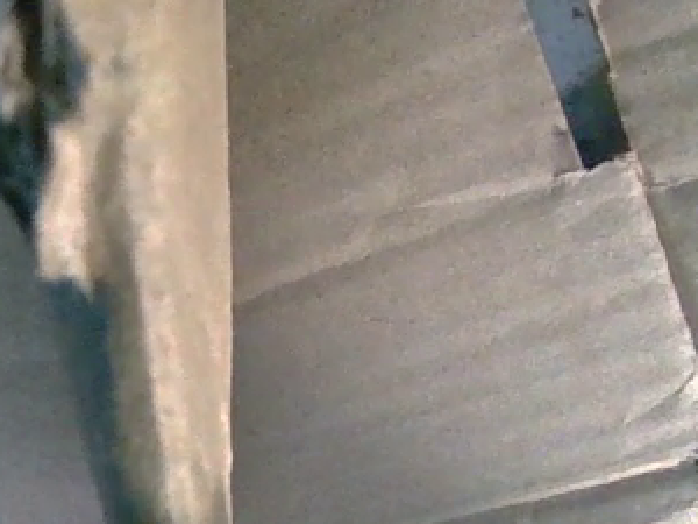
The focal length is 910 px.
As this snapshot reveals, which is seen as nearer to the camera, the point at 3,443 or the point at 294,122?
the point at 294,122

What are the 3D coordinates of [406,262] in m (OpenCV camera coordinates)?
(0.008, 0.000, 0.141)

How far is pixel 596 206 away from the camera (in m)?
0.136

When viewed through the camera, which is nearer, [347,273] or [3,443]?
[347,273]

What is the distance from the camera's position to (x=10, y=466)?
0.541ft

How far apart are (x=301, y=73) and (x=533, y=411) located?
0.211 ft

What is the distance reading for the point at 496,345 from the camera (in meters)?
0.145

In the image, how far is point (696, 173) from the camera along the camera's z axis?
5.20 inches

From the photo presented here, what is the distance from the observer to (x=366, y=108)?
5.21 inches

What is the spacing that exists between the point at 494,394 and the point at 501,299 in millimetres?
16

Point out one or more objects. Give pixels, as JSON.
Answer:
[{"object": "thin upright side wall", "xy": [150, 236]}]

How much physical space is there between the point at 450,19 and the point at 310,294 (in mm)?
45

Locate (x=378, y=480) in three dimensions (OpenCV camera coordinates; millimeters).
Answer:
(5, 37, 156)

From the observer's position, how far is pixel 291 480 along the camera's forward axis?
158 millimetres

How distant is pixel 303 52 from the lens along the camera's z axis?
12.9cm

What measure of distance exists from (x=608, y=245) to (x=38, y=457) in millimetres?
106

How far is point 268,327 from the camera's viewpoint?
14.8cm
